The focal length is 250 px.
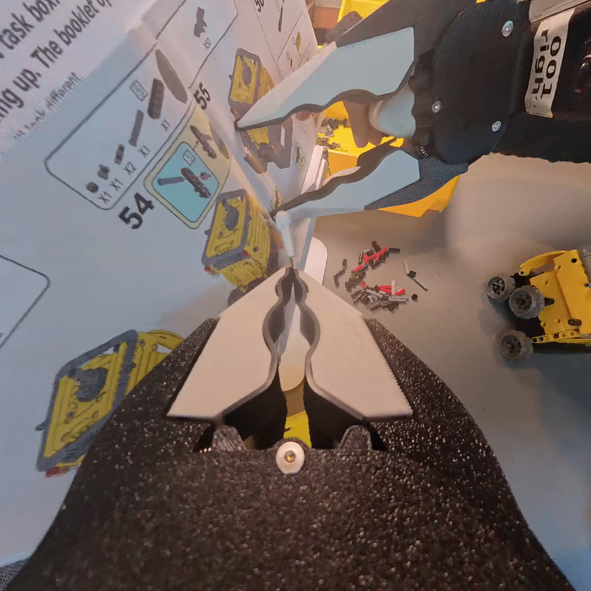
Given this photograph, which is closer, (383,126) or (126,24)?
(126,24)

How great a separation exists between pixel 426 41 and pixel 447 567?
0.652 feet

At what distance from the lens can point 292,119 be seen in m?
0.19

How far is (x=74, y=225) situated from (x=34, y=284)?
18 millimetres

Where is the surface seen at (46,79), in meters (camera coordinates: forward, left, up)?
(0.064, 0.062, 0.054)

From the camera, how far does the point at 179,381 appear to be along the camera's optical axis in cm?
7.3

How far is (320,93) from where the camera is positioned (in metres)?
0.14

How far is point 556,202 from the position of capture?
1.366 feet

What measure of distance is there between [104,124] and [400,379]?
113mm

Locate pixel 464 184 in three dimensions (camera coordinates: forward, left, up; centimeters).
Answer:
(43.0, -29.0, 19.0)

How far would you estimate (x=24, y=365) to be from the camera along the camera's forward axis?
0.06m

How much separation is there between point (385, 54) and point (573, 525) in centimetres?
46.9

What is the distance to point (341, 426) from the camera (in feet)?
0.23

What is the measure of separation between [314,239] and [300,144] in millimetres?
193

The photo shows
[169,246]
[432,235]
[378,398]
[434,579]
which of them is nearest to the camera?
[434,579]

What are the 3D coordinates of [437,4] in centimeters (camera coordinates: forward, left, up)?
(12.2, -6.9, 14.0)

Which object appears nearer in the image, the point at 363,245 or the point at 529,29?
the point at 529,29

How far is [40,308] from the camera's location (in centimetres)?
6.5

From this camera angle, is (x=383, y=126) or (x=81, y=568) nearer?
(x=81, y=568)

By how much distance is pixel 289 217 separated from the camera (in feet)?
0.54

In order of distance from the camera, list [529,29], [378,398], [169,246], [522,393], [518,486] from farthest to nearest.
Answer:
[522,393], [518,486], [529,29], [169,246], [378,398]

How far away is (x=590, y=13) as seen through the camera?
9.8 centimetres
